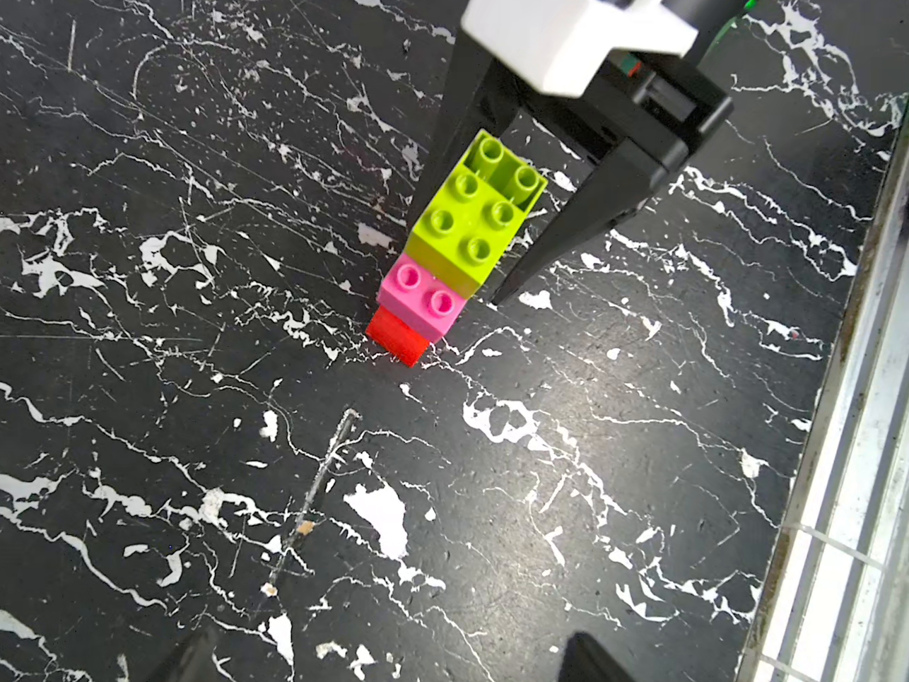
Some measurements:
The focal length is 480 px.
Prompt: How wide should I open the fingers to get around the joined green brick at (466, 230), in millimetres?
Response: 31 millimeters

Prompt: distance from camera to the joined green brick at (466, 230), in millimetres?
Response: 170 millimeters

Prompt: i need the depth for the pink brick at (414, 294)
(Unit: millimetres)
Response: 189 millimeters

